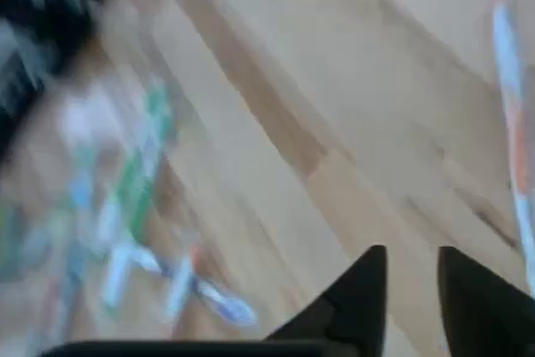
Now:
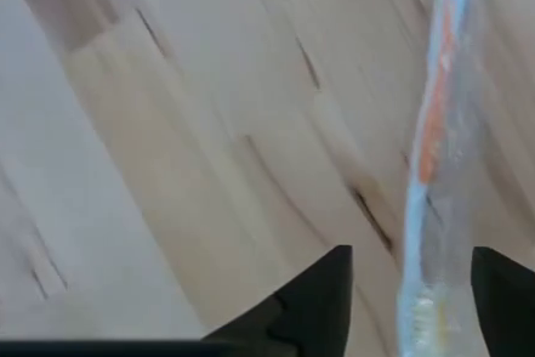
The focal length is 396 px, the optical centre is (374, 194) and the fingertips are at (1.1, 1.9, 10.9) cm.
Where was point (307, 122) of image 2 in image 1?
[441, 178]
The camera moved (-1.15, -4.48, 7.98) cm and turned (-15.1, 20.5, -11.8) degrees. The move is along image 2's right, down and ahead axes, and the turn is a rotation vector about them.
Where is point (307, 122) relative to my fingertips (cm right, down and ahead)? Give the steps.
Match in image 1: (441, 178)
Lens distortion: small
Corrected for the turn = (441, 178) rotated by (15.1, -20.5, 11.8) degrees = (311, 69)
Shift in y = 69 - 122 = -53 px
Pixels from centre = 69 - 194 = -125 px
Depth = (focal length * move down - pixels from centre * move ahead) / shift = (396 * (-4.48) - (-125) * 7.98) / (-53) = (-1774.08 - (-997.5)) / (-53) = -776.58 / (-53) = 14.7 cm
Right of the camera = (x - centre x) * depth / focal length = (307 - 374) * 14.7 / 396 = -2.5 cm
Down from the camera = (y - centre y) * depth / focal length = (122 - 194) * 14.7 / 396 = -2.7 cm
Offset = (right, down, depth) - fingertips = (-2.5, -2.7, 14.7) - (1.1, 1.9, 10.9) = (-3.6, -4.6, 3.8) cm
Between the fingers? no
